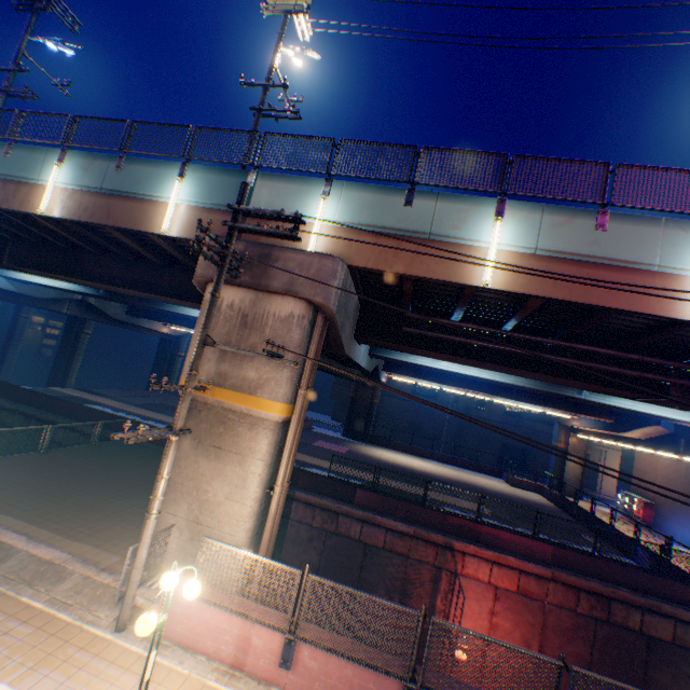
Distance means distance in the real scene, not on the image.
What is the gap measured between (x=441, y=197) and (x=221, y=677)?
39.8 ft

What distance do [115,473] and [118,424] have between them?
680 cm

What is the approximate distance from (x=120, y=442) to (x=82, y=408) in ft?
14.5

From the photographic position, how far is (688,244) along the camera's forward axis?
336 inches

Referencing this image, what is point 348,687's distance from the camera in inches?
253

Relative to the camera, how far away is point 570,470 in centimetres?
3447

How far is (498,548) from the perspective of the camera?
622 inches

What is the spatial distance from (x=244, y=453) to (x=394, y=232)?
7.34 m

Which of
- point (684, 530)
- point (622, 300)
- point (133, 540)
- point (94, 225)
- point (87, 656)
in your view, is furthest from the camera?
point (684, 530)

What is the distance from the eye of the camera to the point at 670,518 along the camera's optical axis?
27.0 m

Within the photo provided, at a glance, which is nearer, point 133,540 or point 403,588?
point 133,540

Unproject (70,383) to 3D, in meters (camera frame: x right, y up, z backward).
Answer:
(-37.43, -5.22, -47.06)

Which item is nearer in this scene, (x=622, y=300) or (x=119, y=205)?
(x=622, y=300)

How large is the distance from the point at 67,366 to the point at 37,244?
128 feet

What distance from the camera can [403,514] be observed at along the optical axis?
1670 centimetres

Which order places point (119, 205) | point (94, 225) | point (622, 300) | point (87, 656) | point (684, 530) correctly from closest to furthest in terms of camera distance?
1. point (87, 656)
2. point (622, 300)
3. point (119, 205)
4. point (94, 225)
5. point (684, 530)

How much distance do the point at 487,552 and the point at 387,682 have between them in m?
11.2

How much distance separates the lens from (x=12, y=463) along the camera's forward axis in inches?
516

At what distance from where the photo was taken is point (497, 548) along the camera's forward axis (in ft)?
51.9

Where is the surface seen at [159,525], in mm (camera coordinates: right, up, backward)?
(-4898, -4756, -9086)

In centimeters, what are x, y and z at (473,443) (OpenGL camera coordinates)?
(1790, -1371, -4794)

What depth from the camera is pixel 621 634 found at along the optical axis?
14.4 meters
